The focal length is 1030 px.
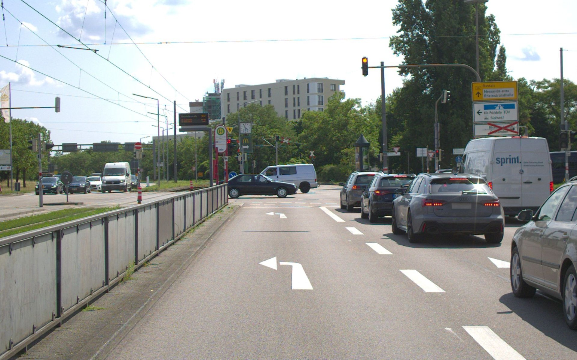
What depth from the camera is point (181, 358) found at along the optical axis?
27.3 feet

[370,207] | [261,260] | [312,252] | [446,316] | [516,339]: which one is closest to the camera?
[516,339]

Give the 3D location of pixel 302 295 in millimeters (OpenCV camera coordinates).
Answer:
(186, 1420, 12338)

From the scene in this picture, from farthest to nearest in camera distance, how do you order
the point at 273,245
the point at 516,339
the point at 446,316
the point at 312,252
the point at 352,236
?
the point at 352,236
the point at 273,245
the point at 312,252
the point at 446,316
the point at 516,339

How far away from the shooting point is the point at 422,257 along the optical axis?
17.5 m

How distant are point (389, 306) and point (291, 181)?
45.8m

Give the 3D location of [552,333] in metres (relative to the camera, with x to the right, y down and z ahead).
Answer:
(2.48, 1.46, 9.63)

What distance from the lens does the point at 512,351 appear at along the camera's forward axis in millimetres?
8652

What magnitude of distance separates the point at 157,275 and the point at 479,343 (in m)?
5.65

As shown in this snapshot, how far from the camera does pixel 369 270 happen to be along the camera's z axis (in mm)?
15417

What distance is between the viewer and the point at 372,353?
8.51 meters

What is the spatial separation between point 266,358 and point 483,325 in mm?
2775

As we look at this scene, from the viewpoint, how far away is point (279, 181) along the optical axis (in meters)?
57.2

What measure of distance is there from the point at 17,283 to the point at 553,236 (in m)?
5.77

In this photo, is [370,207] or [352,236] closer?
[352,236]

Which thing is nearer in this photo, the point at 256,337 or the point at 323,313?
the point at 256,337

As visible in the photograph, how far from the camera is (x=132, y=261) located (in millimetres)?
13238

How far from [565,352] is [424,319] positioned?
2089mm

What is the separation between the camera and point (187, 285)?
43.3 feet

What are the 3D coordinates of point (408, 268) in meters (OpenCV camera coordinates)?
(1.87, 1.39, 15.75)

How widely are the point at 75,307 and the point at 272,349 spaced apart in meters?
2.05

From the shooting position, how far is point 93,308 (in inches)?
408

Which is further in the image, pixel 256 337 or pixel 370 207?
pixel 370 207
